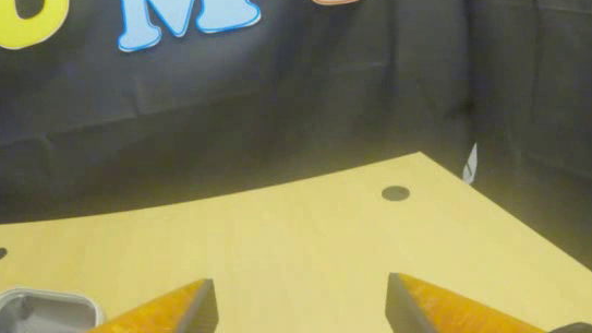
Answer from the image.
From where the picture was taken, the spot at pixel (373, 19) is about 69.5 cm away.
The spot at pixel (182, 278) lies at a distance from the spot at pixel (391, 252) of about 31.8 cm.
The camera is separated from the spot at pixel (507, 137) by 67.3 cm.
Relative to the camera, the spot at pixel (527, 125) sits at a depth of 61.4 cm.
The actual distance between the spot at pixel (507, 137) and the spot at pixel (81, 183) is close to 103.0 cm.
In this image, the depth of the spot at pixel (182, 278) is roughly 48.3 cm.
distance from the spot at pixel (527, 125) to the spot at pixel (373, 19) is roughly 43.5 cm
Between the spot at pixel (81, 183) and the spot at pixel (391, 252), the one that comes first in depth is the spot at pixel (391, 252).
